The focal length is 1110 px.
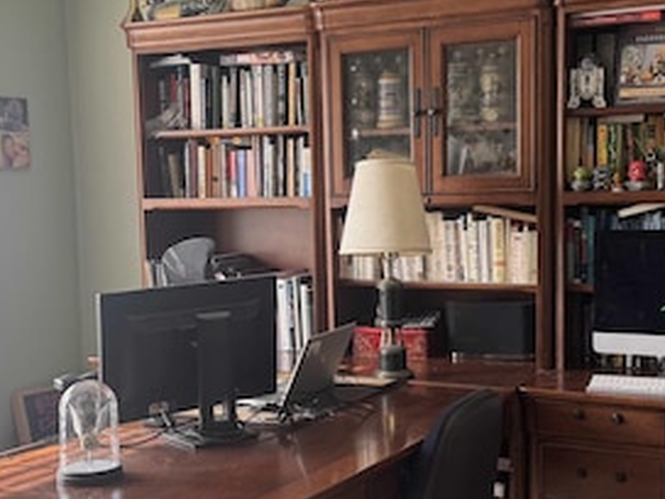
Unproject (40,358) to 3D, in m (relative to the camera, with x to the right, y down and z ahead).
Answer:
(-1.25, 0.46, 4.70)

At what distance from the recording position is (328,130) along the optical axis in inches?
150

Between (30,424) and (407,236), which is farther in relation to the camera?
(30,424)

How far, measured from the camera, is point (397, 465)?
269cm

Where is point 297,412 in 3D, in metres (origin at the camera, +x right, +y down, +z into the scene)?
(-0.10, 0.45, 3.02)

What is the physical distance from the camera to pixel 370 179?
3398mm

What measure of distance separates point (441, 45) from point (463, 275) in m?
0.77

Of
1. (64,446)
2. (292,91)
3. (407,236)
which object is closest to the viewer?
(64,446)

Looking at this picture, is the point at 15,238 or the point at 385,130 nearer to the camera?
the point at 385,130

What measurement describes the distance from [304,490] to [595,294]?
145 centimetres

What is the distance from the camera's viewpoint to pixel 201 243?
4.21 metres

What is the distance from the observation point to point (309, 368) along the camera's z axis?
9.85ft

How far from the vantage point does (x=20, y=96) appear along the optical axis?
457 cm

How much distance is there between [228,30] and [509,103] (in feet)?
3.58

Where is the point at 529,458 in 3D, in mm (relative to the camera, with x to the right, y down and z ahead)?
(595, 633, 3342)

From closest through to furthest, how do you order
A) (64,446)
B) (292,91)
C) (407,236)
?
(64,446) → (407,236) → (292,91)

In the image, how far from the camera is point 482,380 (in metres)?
3.43

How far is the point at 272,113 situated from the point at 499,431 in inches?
65.7

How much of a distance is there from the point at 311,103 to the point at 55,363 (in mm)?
1775

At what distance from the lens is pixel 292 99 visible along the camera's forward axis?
400 centimetres

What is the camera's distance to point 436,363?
12.3 feet

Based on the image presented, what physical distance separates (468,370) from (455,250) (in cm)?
42
